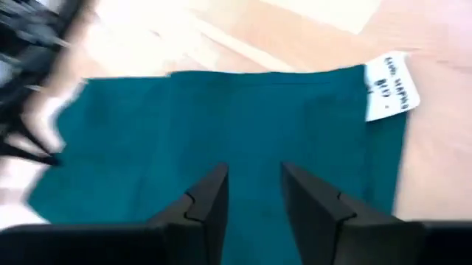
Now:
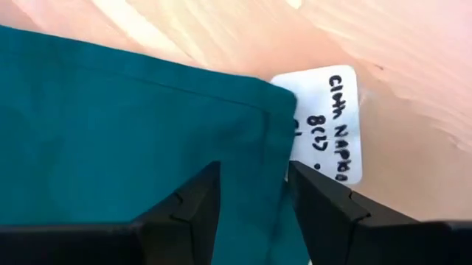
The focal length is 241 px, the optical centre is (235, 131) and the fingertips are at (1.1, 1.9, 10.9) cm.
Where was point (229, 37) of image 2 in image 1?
[321, 54]
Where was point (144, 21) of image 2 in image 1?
[271, 57]
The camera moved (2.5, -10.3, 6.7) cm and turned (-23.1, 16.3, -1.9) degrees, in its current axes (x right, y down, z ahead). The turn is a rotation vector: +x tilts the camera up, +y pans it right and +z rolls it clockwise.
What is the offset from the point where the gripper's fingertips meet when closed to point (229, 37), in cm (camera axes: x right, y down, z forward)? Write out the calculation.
Same point in image 1: (321, 54)
Lens distortion: small
Without the rotation = (321, 54) rotated by (23.1, -16.3, 1.9) degrees = (264, -64)
Shift in y = -64 - 37 = -101 px
Pixels from centre = -64 - 131 = -195 px
Depth = (focal length * move down - pixels from centre * move ahead) / shift = (241 * (-10.3) - (-195) * 6.7) / (-101) = (-2482.3 - (-1306.5)) / (-101) = -1175.8 / (-101) = 11.6 cm
Right of the camera = (x - centre x) * depth / focal length = (229 - 235) * 11.6 / 241 = -0.3 cm
Down from the camera = (y - centre y) * depth / focal length = (37 - 131) * 11.6 / 241 = -4.5 cm
Offset = (right, down, depth) - fingertips = (-0.3, -4.5, 11.6) - (1.1, 1.9, 10.9) = (-1.4, -6.4, 0.7) cm
Would closing now pinch that exact spot? no
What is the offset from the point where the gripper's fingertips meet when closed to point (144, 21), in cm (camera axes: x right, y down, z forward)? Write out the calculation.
Same point in image 1: (271, 57)
Lens distortion: small
Without the rotation = (271, 57) rotated by (23.1, -16.3, 1.9) degrees = (206, -72)
Shift in y = -72 - 21 = -93 px
Pixels from centre = -72 - 131 = -203 px
Depth = (focal length * move down - pixels from centre * move ahead) / shift = (241 * (-10.3) - (-203) * 6.7) / (-93) = (-2482.3 - (-1360.1)) / (-93) = -1122.2 / (-93) = 12.1 cm
Right of the camera = (x - centre x) * depth / focal length = (144 - 235) * 12.1 / 241 = -4.6 cm
Down from the camera = (y - centre y) * depth / focal length = (21 - 131) * 12.1 / 241 = -5.5 cm
Offset = (right, down, depth) - fingertips = (-4.6, -5.5, 12.1) - (1.1, 1.9, 10.9) = (-5.7, -7.4, 1.2) cm
Would closing now pinch that exact spot? no
